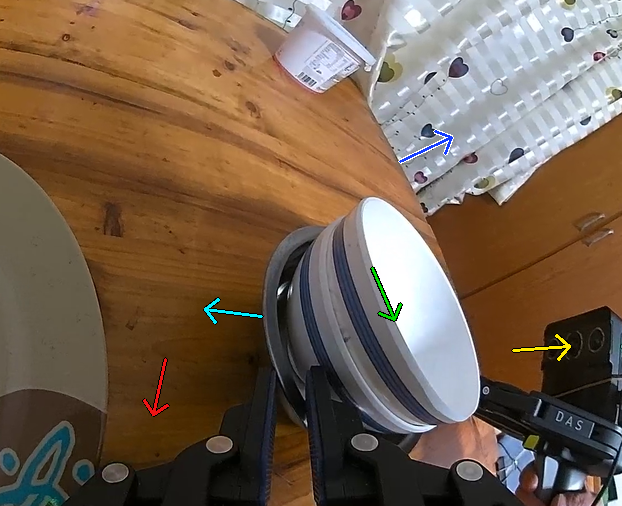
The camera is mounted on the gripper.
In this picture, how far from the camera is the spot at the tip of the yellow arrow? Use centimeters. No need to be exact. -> 21 cm
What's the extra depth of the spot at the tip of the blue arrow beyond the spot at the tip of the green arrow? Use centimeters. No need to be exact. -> 81 cm
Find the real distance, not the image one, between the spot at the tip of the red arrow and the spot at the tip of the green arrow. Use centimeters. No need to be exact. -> 10 cm
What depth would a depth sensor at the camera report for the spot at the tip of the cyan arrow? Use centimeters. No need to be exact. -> 15 cm
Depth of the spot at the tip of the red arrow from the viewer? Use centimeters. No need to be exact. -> 11 cm
